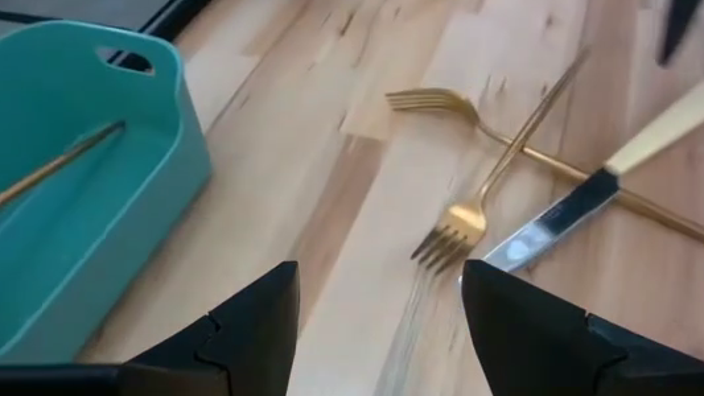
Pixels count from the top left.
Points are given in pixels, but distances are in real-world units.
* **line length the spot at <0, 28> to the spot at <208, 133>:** 254.0cm.
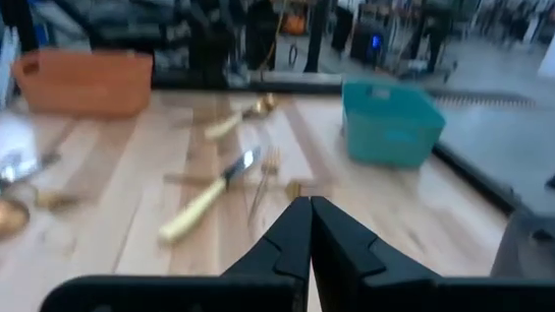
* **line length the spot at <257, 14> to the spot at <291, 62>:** 388.0cm.
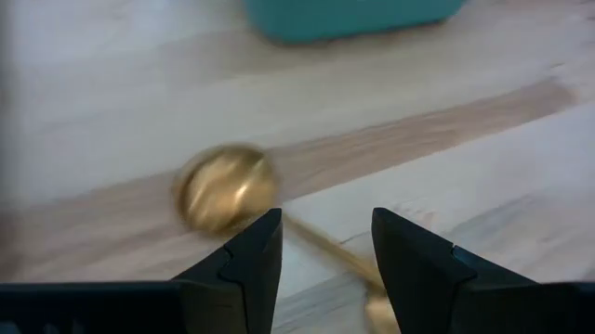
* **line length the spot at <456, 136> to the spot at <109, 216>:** 20.7cm.
